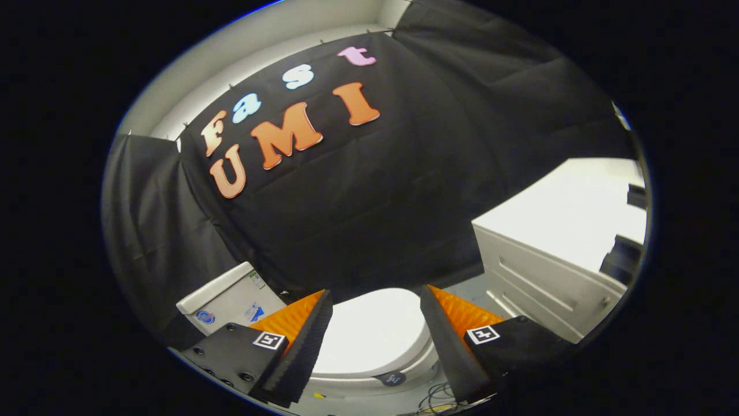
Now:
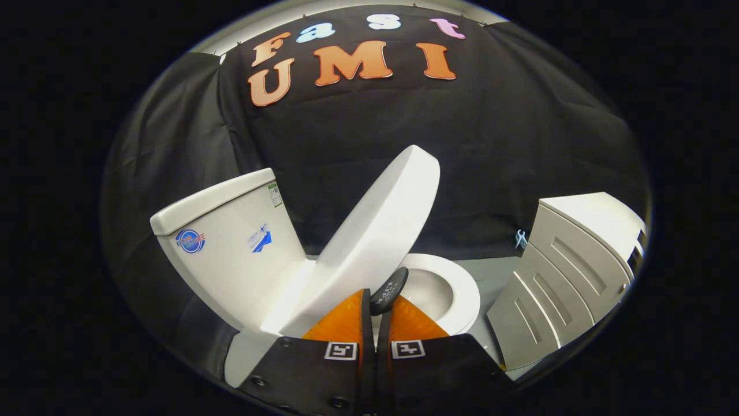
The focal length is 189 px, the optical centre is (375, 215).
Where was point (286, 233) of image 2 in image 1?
[275, 306]
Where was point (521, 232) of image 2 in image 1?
hidden
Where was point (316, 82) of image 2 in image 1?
[264, 166]
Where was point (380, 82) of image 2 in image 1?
[315, 149]
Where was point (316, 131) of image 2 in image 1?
[283, 210]
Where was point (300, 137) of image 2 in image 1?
[273, 219]
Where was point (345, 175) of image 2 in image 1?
[322, 243]
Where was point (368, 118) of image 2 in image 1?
[318, 188]
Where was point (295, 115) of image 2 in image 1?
[262, 200]
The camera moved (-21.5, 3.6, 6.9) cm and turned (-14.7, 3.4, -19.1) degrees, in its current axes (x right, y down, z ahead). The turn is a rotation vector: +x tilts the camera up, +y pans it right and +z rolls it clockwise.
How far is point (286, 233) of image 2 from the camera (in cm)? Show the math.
Same point in image 1: (275, 306)
Lens distortion: too large to triangulate
Estimated depth ≈ 52.4 cm
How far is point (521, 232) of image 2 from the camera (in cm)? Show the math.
Same point in image 1: hidden, so can't triangulate
Estimated depth ≈ 101.1 cm
